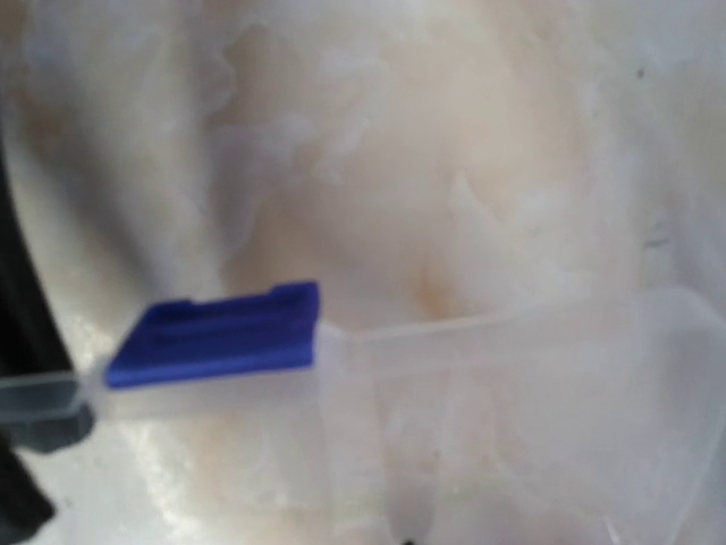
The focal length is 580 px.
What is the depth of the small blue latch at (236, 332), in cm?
7.2
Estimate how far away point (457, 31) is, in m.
0.115
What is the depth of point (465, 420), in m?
0.113
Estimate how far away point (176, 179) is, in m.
0.116
